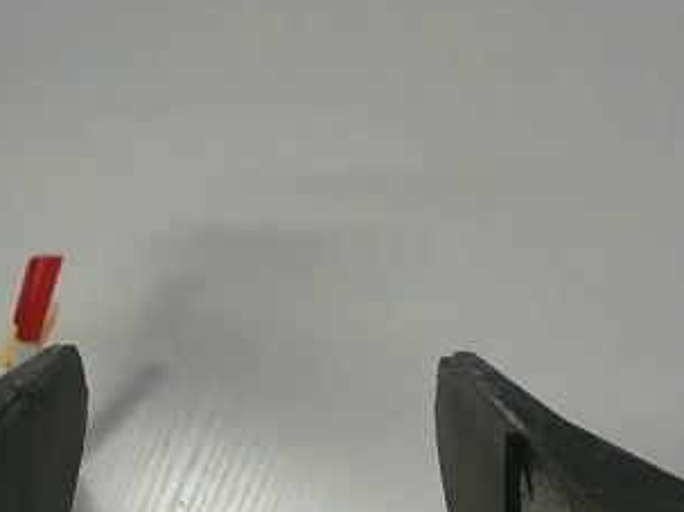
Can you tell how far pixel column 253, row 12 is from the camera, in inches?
~23.0 in.
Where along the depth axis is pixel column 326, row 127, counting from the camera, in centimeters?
~50.1 cm.
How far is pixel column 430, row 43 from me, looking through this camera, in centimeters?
~52.3 cm.
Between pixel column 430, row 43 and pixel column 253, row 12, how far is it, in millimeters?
~130 mm.
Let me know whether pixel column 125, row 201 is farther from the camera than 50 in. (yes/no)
No.
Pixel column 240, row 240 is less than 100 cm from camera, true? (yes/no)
Yes.
